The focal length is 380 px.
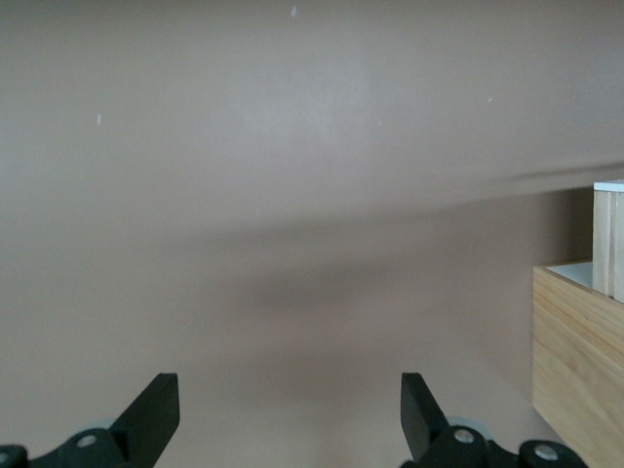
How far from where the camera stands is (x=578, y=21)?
0.51 m

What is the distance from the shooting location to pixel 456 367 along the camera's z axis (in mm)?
625

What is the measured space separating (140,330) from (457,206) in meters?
0.53

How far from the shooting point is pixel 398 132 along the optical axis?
21.26 inches

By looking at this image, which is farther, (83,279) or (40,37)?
(83,279)

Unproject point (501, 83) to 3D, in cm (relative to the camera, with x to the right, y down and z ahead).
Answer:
(26.3, -21.8, 52.8)

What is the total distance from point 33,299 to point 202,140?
0.37 metres

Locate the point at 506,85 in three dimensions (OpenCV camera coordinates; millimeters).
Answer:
(270, -216, 528)

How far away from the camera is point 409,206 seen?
1.852 ft

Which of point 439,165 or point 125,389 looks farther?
point 125,389

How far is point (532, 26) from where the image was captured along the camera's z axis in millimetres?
513

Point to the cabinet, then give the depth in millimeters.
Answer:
(577, 350), 509 millimeters

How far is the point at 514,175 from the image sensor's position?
557 millimetres

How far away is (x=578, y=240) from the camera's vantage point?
1.905 feet

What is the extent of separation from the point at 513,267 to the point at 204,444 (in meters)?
0.59

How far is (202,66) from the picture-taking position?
20.34 inches

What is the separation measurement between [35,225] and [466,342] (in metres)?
0.69

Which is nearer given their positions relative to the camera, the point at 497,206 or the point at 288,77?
the point at 288,77
